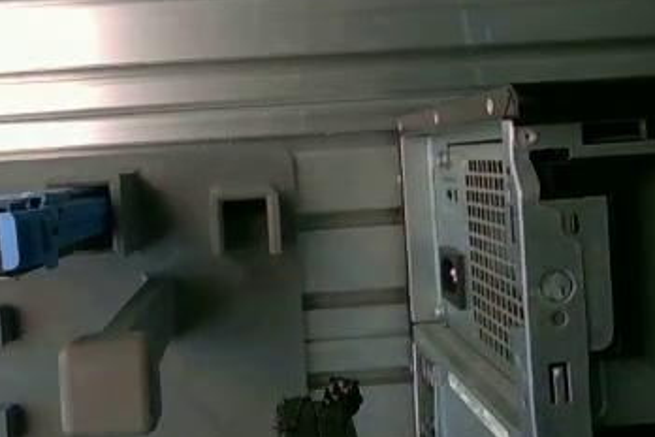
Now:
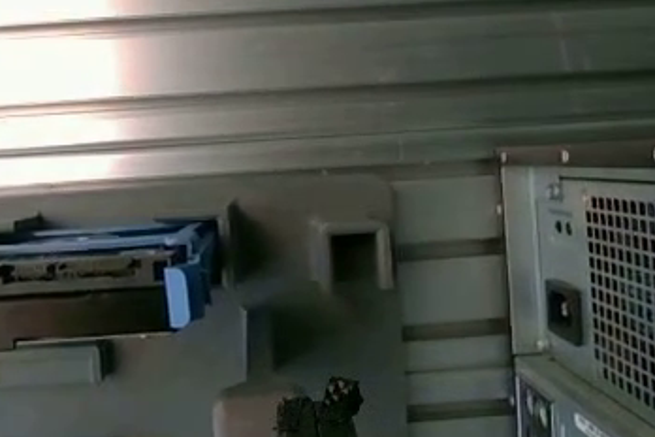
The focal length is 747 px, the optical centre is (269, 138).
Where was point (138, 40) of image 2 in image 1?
[44, 13]
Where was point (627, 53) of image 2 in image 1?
[528, 26]
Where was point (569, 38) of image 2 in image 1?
[470, 11]
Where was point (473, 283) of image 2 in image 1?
[374, 253]
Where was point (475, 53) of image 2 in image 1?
[377, 26]
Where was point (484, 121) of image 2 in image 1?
[386, 93]
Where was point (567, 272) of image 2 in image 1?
[454, 238]
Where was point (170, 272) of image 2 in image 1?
[2, 216]
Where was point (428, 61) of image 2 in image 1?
[330, 33]
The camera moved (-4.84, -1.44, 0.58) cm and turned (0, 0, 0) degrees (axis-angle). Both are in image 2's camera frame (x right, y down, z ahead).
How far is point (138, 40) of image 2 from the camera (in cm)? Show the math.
Same point in image 1: (44, 13)
Lens distortion: small
Without the rotation = (44, 13) rotated by (0, 0, 0) degrees = (44, 13)
Shift in x = 44 - 138 = -94 px
Pixels from centre = 44 - 269 = -225 px
Depth = (focal length * move right - pixels from centre * move ahead) / shift = (747 * (-4.84) - (-225) * 0.58) / (-94) = (-3615.48 - (-130.5)) / (-94) = -3484.98 / (-94) = 37.1 cm
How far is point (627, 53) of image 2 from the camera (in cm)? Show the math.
Same point in image 1: (528, 26)
Lens distortion: small
Without the rotation = (528, 26) rotated by (0, 0, 0) degrees = (528, 26)
Shift in x = 528 - 627 = -99 px
Pixels from centre = 528 - 269 = 259 px
Depth = (focal length * move right - pixels from centre * move ahead) / shift = (747 * (-4.84) - 259 * 0.58) / (-99) = (-3615.48 - 150.22) / (-99) = -3765.7 / (-99) = 38.0 cm
